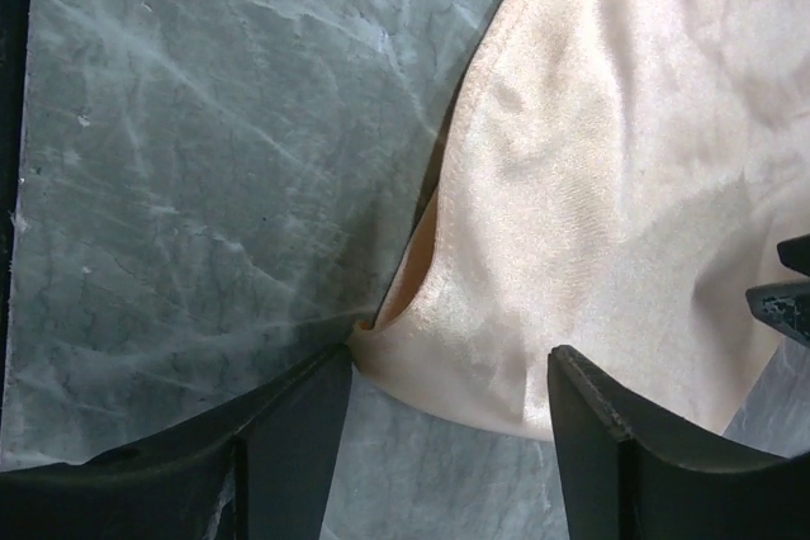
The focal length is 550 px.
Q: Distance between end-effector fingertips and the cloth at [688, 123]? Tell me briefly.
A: About 128 mm straight-line.
